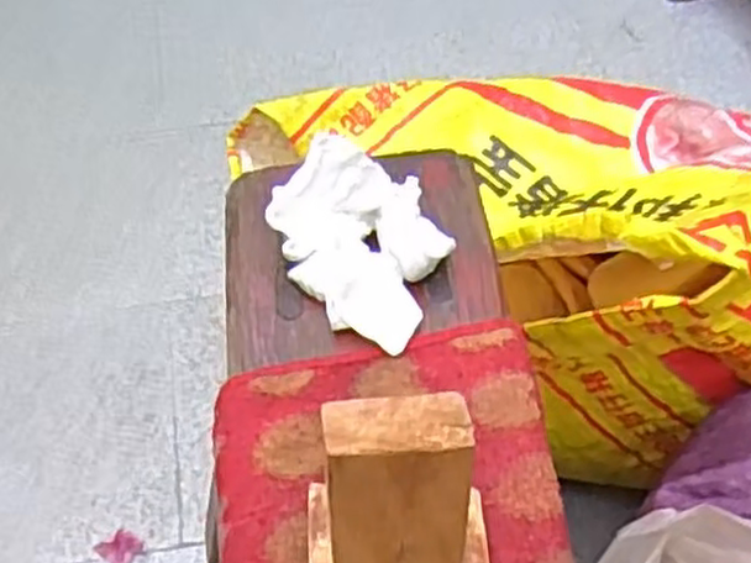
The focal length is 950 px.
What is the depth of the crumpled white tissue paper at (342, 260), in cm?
47.4
